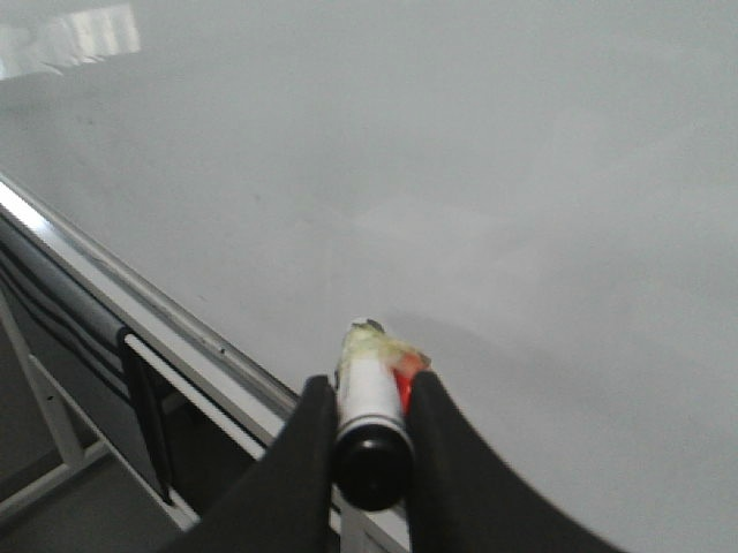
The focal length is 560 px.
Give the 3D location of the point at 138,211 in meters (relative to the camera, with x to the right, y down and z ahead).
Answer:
(-0.161, -0.037, 0.390)

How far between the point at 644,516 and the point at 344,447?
158mm

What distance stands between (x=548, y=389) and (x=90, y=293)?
20.59 inches

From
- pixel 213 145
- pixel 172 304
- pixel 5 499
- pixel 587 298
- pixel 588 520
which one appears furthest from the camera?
pixel 5 499

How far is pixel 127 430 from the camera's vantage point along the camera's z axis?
0.672 metres

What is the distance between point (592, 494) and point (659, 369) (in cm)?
6.8

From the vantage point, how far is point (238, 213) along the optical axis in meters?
0.303

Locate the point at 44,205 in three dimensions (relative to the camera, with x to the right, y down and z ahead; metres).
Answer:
(-0.308, -0.055, 0.534)

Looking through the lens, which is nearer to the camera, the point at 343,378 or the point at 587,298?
the point at 343,378

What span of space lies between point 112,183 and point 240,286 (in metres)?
0.144

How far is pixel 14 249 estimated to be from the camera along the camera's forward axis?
26.90 inches

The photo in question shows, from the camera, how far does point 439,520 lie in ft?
0.236

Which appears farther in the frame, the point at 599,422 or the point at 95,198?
the point at 95,198

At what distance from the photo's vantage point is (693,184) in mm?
148

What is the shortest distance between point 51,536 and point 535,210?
1.303m

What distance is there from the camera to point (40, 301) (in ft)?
2.214

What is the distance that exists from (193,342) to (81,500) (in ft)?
3.231

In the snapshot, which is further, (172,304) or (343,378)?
(172,304)

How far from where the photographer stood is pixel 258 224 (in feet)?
0.961

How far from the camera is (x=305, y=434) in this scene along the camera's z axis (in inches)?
3.44

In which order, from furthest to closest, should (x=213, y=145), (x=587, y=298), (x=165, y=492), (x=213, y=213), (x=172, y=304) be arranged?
(x=165, y=492), (x=172, y=304), (x=213, y=213), (x=213, y=145), (x=587, y=298)

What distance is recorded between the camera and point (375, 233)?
23.6 cm

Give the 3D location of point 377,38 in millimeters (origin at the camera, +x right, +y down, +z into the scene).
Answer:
(1, -78, 194)
